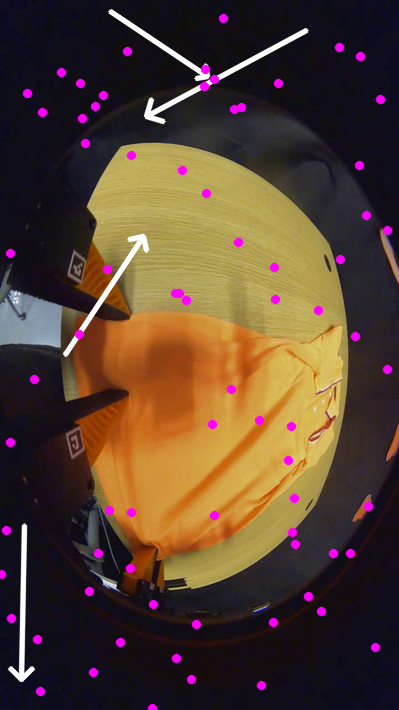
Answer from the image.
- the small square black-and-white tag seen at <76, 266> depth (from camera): 61 millimeters.
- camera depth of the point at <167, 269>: 156 millimeters.
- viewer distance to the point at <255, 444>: 187 millimeters.
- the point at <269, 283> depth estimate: 202 millimeters.
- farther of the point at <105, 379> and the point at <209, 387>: The point at <209, 387>.
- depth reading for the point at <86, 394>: 131 millimeters.
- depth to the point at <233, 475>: 177 millimeters.
